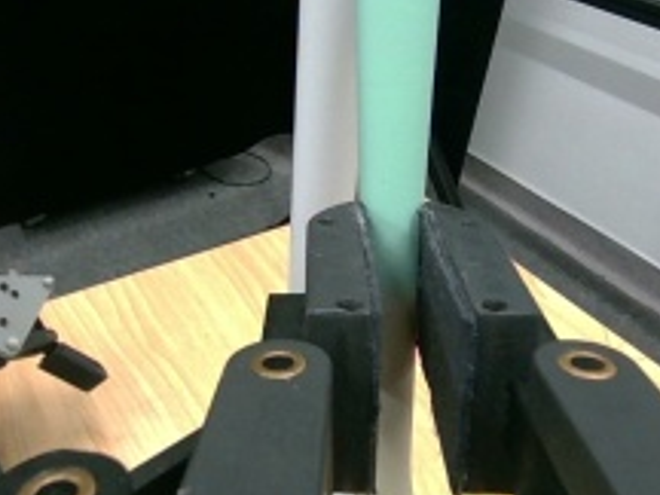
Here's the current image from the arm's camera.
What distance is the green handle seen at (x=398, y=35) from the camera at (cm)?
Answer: 8.5 cm
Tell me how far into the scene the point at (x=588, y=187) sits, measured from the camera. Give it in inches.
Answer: 65.1 in
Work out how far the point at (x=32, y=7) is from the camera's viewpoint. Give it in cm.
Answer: 134.6 cm
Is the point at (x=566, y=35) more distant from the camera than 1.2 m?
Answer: yes
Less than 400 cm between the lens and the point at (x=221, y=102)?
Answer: yes
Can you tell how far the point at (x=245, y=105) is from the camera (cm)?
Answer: 179.7 cm
